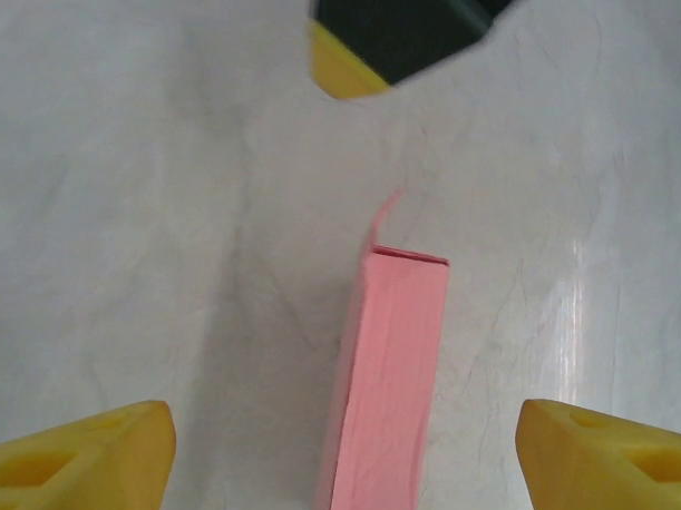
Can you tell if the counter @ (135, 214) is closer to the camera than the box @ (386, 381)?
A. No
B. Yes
A. No
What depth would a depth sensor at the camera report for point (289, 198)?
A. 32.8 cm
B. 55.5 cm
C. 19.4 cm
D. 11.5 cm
A. 32.8 cm
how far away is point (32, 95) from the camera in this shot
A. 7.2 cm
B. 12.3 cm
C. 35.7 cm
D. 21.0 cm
C. 35.7 cm
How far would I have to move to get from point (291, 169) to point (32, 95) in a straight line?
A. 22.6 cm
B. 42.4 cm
A. 22.6 cm
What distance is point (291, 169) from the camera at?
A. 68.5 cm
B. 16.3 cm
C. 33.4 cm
C. 33.4 cm
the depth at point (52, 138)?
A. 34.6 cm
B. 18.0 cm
A. 34.6 cm
